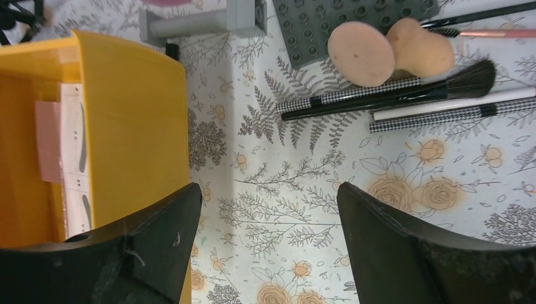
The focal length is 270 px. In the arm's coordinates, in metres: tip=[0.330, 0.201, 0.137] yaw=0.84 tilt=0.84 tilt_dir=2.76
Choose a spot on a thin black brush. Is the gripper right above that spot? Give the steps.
Thin black brush: at (469, 83)
Where the gripper would land: (317, 161)
Error right in the image ~ 0.123 m
Error up in the image ~ 0.067 m
Image right, in the arm's axes = (cos(yaw), sin(yaw)) = (cos(0.84), sin(0.84)) = (0.667, 0.745)
Image up, in the arm's axes = (-sin(yaw), cos(yaw)) = (-0.745, 0.667)
Move = error right * image right + error up * image up = 0.123 * (0.667, 0.745) + 0.067 * (-0.745, 0.667) = (0.032, 0.136) m
Goal = tip + move = (0.330, 0.201) + (0.032, 0.136) = (0.362, 0.337) m
Length of the move = sqrt(0.032**2 + 0.136**2) = 0.140 m
Lined up (within 0.02 m)? 0.140 >= 0.02, so no
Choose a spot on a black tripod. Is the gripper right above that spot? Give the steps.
Black tripod: at (36, 20)
Where the gripper would land: (317, 161)
Error right in the image ~ -0.378 m
Error up in the image ~ 0.179 m
Image right, in the arm's axes = (cos(yaw), sin(yaw)) = (cos(0.84), sin(0.84)) = (0.667, 0.745)
Image up, in the arm's axes = (-sin(yaw), cos(yaw)) = (-0.745, 0.667)
Move = error right * image right + error up * image up = -0.378 * (0.667, 0.745) + 0.179 * (-0.745, 0.667) = (-0.385, -0.162) m
Goal = tip + move = (0.330, 0.201) + (-0.385, -0.162) = (-0.055, 0.039) m
Length of the move = sqrt((-0.385)**2 + (-0.162)**2) = 0.418 m
Lined up (within 0.02 m)? 0.418 >= 0.02, so no
